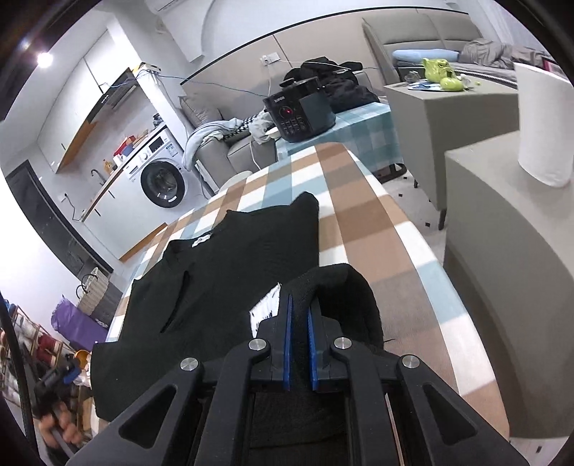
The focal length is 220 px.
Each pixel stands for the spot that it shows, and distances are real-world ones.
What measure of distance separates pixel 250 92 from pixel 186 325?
208.0 cm

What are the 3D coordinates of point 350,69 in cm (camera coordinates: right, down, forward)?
(37.7, -119.3, 109.0)

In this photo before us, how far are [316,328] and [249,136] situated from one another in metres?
1.574

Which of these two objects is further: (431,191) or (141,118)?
(141,118)

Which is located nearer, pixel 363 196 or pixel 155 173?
pixel 363 196

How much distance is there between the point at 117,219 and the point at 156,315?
7.055 feet

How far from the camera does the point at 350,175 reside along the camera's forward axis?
33.3 cm

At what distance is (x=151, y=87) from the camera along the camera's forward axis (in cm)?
107.2

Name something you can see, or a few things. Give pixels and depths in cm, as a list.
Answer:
- black garment (230, 272): 28.0 cm
- cooker (300, 111): 73.7 cm

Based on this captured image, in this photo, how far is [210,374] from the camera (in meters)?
0.064

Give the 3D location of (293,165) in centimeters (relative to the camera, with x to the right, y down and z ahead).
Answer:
(-0.3, -18.1, 46.8)

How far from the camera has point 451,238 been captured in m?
0.250

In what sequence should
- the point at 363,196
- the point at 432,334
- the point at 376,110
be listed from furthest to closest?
the point at 376,110 → the point at 363,196 → the point at 432,334

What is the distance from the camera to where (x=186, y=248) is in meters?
0.412

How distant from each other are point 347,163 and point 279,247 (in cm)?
21.1

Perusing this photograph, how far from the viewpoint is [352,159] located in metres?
0.368

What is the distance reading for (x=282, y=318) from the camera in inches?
3.93

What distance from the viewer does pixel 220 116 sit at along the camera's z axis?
64.27 inches
